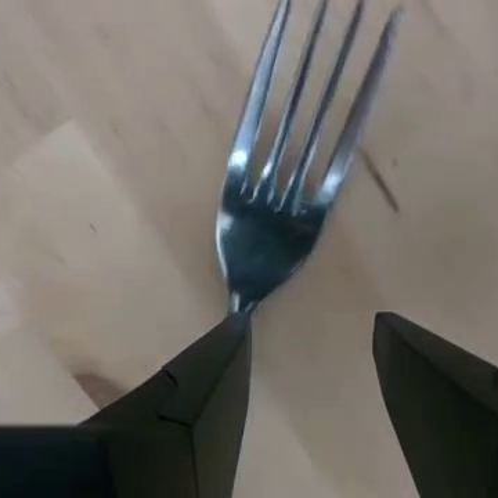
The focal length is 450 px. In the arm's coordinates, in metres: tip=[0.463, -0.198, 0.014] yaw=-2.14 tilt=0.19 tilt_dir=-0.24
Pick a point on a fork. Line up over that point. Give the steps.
Fork: pixel (269, 242)
Spot straight below the gripper: (310, 310)
Error right in the picture ~ -0.012 m
Error up in the picture ~ 0.020 m
Picture right, in the arm's axes = (cos(yaw), sin(yaw)) = (cos(-2.14), sin(-2.14)) = (-0.539, -0.842)
Picture up, in the arm's axes = (-sin(yaw), cos(yaw)) = (0.842, -0.539)
Move = error right * picture right + error up * picture up = -0.012 * (-0.539, -0.842) + 0.020 * (0.842, -0.539) = (0.023, -0.001) m
New position = tip + move = (0.463, -0.198) + (0.023, -0.001) = (0.486, -0.199) m
Length of the move = sqrt(0.023**2 + (-0.001)**2) = 0.023 m
Lined up to begin with (within 0.02 m)? 0.023 >= 0.02, so no
